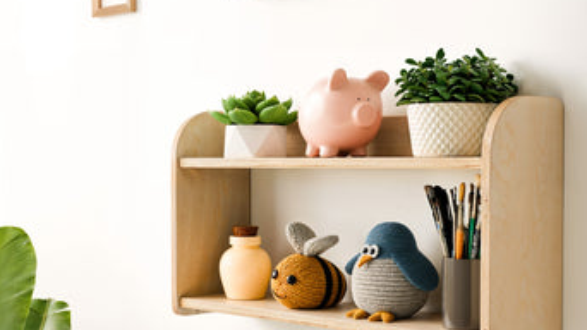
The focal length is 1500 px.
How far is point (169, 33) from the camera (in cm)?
270.7
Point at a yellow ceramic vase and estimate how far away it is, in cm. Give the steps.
Location: (246, 268)
Edge pixels: (244, 299), (246, 236)
Span in pixels = √((246 - 244)² + (299 - 236)²) = 63 px
Real span ≈ 10.4 cm
Distance = focal length · real span / span in pixels = 1500 · 10.4 / 63 = 247.6 cm
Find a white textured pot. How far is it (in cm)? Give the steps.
Location: (448, 128)
Edge pixels: (409, 131), (484, 124)
Span in pixels = √((484 - 409)² + (131 - 124)²) = 75 px
Real span ≈ 10.9 cm
Distance = focal length · real span / span in pixels = 1500 · 10.9 / 75 = 218.0 cm
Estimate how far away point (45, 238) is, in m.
2.994
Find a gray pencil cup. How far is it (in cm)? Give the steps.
Location: (462, 294)
Edge pixels: (460, 260), (462, 329)
Span in pixels = √((462 - 460)² + (329 - 260)²) = 69 px
Real span ≈ 10.0 cm
Distance = focal length · real span / span in pixels = 1500 · 10.0 / 69 = 217.4 cm
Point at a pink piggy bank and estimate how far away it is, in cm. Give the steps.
Location: (342, 114)
Edge pixels: (306, 150), (385, 73)
Span in pixels = √((385 - 306)² + (150 - 73)²) = 110 px
Real span ≈ 16.8 cm
Distance = focal length · real span / span in pixels = 1500 · 16.8 / 110 = 229.1 cm
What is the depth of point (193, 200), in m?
2.490
